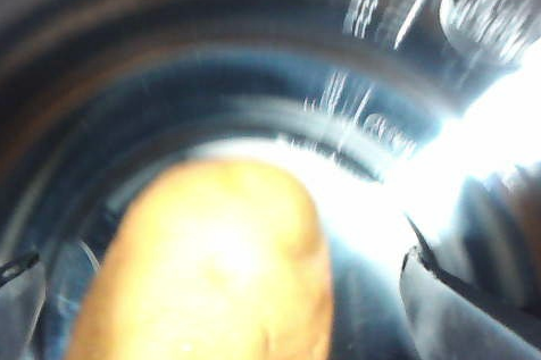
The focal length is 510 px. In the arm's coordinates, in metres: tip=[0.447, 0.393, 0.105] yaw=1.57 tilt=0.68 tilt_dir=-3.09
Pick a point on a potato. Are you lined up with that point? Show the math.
Potato: pixel (208, 306)
Going straight down, the gripper lands at: (223, 266)
Error right in the image ≈ -0.001 m
Error up in the image ≈ -0.011 m
Image right, in the arm's axes = (cos(yaw), sin(yaw)) = (cos(1.57), sin(1.57)) = (0.001, 1.000)
Image up, in the arm's axes = (-sin(yaw), cos(yaw)) = (-1.000, 0.001)
Move = error right × image right + error up × image up = -0.001 × (0.001, 1.000) + (-0.011) × (-1.000, 0.001) = (0.011, -0.001) m
New position = tip + move = (0.447, 0.393) + (0.011, -0.001) = (0.458, 0.392) m
Length of the move = √(0.011² + (-0.001)²) = 0.011 m
Lined up (within 0.02 m)? 0.011 < 0.02, so yes
